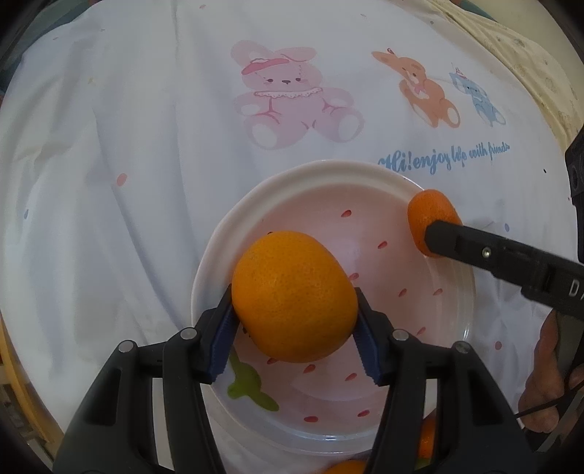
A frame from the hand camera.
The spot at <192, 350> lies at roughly 66 millimetres from the camera.
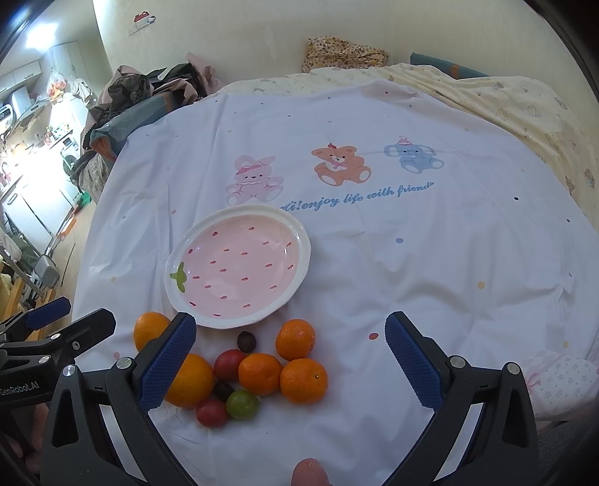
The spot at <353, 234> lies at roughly 302 millimetres from the camera.
